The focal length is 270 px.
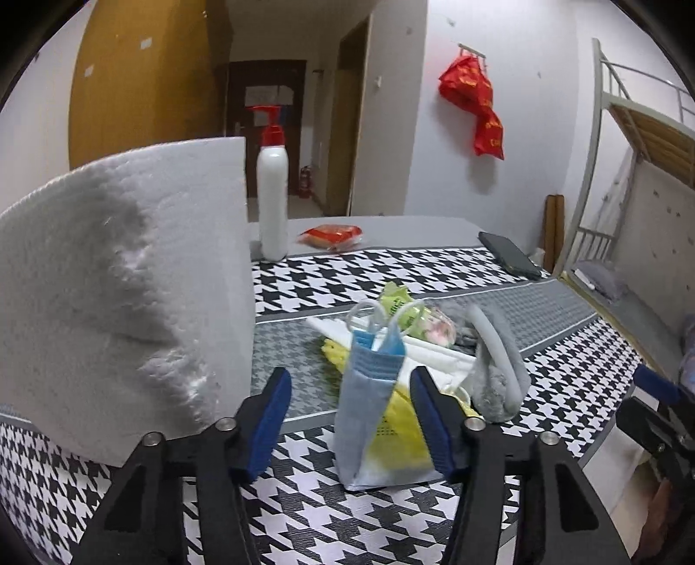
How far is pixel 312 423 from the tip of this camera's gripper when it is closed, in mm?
60

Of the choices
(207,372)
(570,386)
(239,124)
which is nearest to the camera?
(207,372)

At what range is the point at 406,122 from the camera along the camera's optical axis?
3.801ft

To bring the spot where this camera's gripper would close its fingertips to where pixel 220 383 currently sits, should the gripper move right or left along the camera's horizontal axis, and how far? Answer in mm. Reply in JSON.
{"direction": "left", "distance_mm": 55}

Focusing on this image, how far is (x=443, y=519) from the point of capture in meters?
0.109

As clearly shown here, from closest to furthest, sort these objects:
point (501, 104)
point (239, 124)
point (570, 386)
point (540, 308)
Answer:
point (570, 386) < point (540, 308) < point (501, 104) < point (239, 124)

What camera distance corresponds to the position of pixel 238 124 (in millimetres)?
2754

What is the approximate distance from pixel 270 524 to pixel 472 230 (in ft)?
1.992

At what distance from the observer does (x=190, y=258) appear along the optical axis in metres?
0.076

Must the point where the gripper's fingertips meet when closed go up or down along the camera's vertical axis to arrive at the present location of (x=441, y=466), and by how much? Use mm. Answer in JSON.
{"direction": "down", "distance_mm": 17}

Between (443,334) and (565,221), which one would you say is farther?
(565,221)

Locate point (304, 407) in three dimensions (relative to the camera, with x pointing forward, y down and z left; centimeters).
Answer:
(17.2, 7.2, 3.1)

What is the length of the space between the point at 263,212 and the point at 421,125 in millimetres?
1204

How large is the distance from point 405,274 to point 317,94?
142.62 inches

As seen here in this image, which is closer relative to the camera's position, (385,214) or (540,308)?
(540,308)

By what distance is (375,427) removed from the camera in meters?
0.111

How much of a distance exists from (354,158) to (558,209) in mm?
1766

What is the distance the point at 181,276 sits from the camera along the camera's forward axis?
68mm

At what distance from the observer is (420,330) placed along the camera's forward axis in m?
0.207

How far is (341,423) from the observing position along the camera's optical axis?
11.9cm

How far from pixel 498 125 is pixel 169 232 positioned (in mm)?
1650

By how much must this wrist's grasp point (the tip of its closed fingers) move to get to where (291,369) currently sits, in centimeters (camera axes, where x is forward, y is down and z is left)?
(6.8, 1.7, 4.4)

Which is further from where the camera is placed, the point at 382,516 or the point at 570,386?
the point at 570,386

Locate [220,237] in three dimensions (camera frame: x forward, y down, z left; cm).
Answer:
(11.4, -3.1, 6.1)

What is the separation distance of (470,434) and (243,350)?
5.54 inches

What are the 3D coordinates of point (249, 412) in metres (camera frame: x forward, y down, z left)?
(0.081, 0.037, 0.034)

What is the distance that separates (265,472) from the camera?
129mm
